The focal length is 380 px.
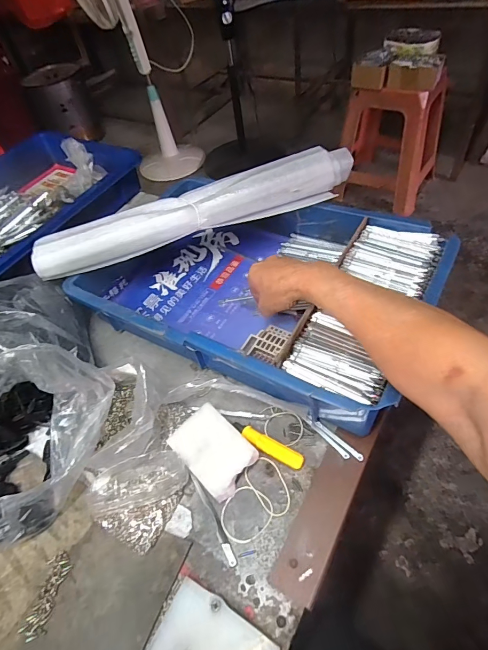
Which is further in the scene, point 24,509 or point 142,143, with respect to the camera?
point 142,143

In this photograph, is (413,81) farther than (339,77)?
No

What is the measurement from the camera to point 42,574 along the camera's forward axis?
0.353m

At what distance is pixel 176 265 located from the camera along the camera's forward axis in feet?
1.970

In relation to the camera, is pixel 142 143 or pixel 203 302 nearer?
pixel 203 302

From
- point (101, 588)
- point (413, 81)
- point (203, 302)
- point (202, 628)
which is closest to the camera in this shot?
point (202, 628)

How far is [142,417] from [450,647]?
79.2 cm

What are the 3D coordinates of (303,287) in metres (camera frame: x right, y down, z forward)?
(0.060, -0.038, 0.381)

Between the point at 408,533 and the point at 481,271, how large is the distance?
928mm

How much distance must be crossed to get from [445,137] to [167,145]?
1.292 meters

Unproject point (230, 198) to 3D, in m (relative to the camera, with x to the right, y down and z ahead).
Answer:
(-0.017, -0.163, 0.491)

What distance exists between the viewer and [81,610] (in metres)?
0.332

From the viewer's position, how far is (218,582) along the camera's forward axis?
33.1 cm

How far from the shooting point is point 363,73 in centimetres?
127.6

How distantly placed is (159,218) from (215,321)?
0.152m

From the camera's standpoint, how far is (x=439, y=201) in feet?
5.108

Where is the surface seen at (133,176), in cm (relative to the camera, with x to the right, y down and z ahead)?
(-21.0, -28.3, 72.6)

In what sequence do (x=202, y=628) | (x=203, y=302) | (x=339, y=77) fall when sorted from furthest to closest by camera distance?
(x=339, y=77) → (x=203, y=302) → (x=202, y=628)

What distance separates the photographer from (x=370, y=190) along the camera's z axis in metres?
1.631

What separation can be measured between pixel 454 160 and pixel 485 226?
0.378 meters

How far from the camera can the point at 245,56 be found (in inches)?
84.97

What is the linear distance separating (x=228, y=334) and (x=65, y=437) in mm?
222

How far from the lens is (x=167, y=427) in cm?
42.4
